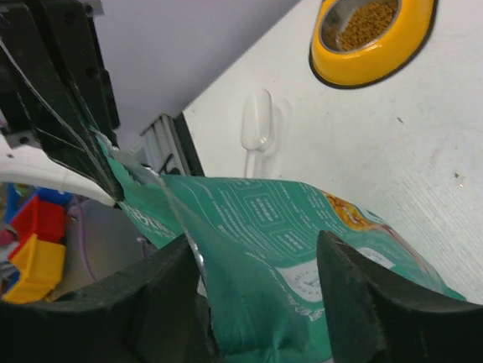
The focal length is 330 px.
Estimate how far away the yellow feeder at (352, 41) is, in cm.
54.2
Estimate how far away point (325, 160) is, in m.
0.54
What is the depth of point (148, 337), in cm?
8.1
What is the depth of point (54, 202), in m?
0.89
